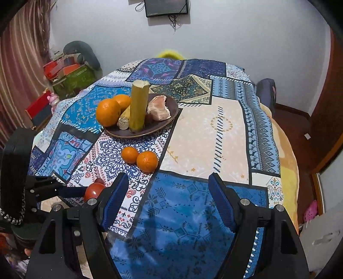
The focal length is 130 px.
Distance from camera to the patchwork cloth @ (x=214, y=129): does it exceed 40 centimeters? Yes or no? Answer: no
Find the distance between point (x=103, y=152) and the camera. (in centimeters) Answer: roughly 26.1 centimeters
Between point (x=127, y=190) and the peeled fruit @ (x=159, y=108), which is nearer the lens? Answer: point (x=127, y=190)
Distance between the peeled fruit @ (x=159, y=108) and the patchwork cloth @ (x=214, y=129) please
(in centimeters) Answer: roughly 13.5 centimeters
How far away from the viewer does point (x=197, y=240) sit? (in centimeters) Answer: roughly 14.6 centimeters
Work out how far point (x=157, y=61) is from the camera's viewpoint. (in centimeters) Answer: roughly 57.5 centimeters
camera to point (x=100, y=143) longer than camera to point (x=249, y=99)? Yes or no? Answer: no
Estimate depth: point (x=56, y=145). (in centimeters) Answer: roughly 29.4 centimeters
